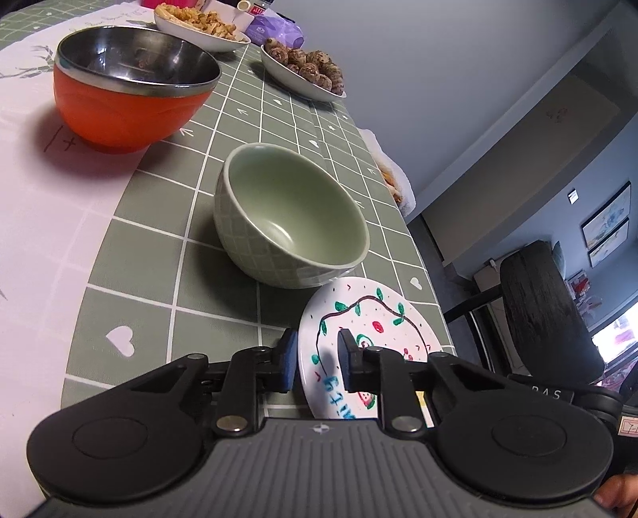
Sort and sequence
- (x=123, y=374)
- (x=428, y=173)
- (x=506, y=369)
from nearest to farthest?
(x=123, y=374), (x=428, y=173), (x=506, y=369)

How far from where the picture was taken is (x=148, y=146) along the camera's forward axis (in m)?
0.188

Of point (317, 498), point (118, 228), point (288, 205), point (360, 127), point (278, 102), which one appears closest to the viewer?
point (317, 498)

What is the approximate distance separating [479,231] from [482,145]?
3.704ft

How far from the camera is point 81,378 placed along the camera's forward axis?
89 millimetres

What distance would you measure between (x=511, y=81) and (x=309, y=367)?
1.428m

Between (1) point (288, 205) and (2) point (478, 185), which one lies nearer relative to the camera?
(1) point (288, 205)

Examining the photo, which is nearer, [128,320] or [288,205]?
[128,320]

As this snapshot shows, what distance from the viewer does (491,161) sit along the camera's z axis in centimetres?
210.6

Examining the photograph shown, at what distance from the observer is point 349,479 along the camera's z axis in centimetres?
4.4

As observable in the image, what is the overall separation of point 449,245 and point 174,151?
8.209 ft

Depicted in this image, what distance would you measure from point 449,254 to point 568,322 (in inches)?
74.82

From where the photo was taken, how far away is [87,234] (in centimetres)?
12.5

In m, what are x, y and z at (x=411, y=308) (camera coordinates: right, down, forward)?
(0.078, 0.036, 0.246)

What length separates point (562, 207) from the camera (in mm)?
1787

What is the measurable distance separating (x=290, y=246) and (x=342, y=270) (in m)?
0.066

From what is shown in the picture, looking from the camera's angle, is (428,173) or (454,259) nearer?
(428,173)

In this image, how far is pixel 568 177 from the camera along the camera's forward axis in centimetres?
155.1

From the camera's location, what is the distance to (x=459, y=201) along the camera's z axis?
2343mm

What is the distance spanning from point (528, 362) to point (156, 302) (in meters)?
0.788

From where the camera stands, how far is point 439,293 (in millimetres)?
2036

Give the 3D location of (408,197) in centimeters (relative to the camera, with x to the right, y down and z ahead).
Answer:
(30.4, -23.5, 97.0)

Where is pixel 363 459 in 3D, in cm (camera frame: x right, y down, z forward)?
(0.9, 3.8, 5.0)
